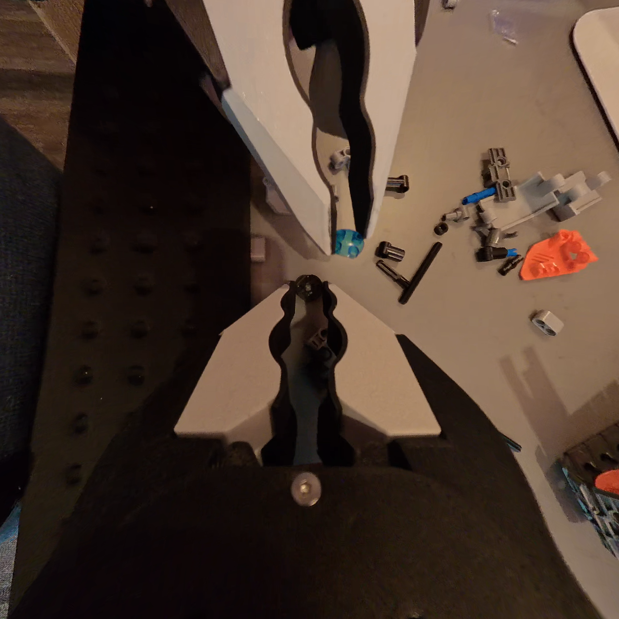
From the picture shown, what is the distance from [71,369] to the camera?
122mm

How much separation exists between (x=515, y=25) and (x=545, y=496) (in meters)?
0.329

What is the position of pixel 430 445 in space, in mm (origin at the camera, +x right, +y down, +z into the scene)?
(28, 32, 61)

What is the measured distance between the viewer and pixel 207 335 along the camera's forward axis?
129 mm

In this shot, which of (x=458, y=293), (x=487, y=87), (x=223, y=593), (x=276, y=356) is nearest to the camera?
(x=223, y=593)

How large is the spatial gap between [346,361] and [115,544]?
0.063m

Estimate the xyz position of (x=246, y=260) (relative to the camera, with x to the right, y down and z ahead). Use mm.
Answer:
(-35, -27, 144)

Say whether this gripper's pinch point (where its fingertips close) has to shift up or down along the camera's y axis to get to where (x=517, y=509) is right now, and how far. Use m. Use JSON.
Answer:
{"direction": "down", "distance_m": 0.054}

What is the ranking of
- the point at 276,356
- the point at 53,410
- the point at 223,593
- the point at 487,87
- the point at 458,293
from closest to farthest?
1. the point at 223,593
2. the point at 276,356
3. the point at 53,410
4. the point at 458,293
5. the point at 487,87

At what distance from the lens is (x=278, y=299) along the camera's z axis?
115 mm

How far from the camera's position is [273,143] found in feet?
0.274

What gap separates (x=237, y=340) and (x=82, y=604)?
63 mm

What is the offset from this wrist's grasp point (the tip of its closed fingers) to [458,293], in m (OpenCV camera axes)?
(0.093, 0.005, 0.011)

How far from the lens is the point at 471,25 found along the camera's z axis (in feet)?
0.646

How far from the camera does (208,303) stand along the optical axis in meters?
0.131

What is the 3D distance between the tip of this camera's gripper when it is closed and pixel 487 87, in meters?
0.199

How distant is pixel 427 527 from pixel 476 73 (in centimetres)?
27.5

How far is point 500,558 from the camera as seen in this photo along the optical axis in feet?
0.136

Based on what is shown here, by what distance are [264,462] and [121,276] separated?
12.1cm

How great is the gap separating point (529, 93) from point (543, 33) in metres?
0.058

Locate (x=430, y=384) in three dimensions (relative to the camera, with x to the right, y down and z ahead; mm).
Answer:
(35, 22, 76)

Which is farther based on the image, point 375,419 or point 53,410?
point 53,410

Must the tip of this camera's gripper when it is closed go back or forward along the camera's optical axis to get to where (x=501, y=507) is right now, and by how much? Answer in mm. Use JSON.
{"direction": "back", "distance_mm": 102}

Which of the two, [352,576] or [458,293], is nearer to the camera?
[352,576]

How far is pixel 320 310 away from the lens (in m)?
0.155

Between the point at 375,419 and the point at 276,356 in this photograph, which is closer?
the point at 375,419

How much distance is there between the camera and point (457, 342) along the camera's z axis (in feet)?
0.518
